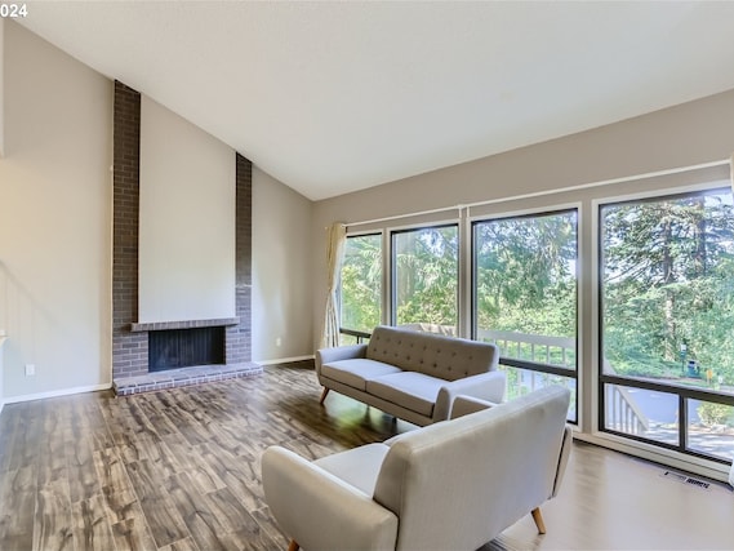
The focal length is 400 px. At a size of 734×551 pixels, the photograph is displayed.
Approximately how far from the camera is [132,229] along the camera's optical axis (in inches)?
200

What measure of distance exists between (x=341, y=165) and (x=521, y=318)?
2987 mm

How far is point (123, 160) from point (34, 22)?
1.52 metres

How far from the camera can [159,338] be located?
5425mm

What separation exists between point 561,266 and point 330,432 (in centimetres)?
260

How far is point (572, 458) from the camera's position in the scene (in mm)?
3018

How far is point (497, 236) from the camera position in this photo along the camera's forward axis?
163 inches

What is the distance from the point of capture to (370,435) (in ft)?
11.5

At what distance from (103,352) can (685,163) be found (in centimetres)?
624

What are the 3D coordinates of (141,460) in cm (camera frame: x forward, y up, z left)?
(306, -140, 170)

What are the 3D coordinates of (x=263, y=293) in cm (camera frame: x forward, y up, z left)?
(633, -29, 162)

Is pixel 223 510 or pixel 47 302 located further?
pixel 47 302

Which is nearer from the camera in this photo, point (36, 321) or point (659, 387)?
point (659, 387)

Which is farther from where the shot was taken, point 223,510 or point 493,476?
point 223,510

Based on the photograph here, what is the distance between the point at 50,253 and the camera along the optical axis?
15.4 feet

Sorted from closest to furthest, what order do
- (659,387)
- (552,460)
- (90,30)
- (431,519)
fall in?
(431,519), (552,460), (659,387), (90,30)

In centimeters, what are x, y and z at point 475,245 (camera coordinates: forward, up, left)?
(434, 33, -121)

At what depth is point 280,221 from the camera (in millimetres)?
6501

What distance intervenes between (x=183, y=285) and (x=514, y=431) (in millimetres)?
4900

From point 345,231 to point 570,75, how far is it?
3743mm

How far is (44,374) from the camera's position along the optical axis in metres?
4.67

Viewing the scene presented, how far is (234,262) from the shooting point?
590 cm

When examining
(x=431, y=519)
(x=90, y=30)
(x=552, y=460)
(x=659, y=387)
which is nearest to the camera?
(x=431, y=519)
